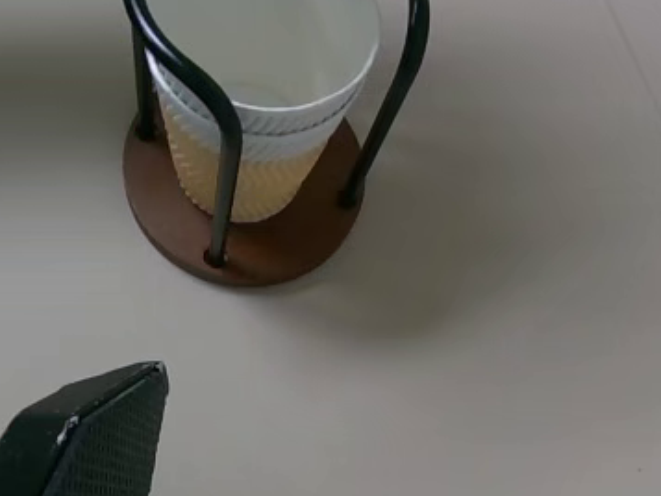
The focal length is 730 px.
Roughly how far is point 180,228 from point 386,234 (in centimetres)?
9.0

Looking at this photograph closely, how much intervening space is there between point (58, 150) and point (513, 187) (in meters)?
0.206

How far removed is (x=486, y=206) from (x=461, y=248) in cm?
2.6

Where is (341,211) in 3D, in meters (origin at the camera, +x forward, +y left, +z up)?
(0.322, -0.005, 0.015)

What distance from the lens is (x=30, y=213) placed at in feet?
1.004

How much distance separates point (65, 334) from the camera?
11.51 inches

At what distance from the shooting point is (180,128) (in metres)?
0.244

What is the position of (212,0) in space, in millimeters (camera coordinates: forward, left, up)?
(251, 39, 82)

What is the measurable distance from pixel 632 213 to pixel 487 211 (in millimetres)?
79

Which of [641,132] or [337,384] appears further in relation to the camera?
[641,132]

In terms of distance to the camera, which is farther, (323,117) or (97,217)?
(97,217)

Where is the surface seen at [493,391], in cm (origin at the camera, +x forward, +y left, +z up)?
(31.5, -7.1, -6.3)

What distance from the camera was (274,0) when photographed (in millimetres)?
260

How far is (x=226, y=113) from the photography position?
0.209 meters

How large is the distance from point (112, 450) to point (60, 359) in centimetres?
22.6

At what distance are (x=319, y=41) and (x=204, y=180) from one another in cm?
6.4

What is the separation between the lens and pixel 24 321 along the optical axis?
291 mm

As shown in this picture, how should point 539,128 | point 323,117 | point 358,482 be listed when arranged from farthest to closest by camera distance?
point 539,128
point 358,482
point 323,117

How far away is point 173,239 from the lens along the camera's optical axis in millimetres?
306

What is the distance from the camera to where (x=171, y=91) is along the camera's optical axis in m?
0.224

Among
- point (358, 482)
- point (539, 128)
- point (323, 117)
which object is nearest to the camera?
point (323, 117)

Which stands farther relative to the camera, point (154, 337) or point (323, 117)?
point (154, 337)

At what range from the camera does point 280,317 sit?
0.310 m
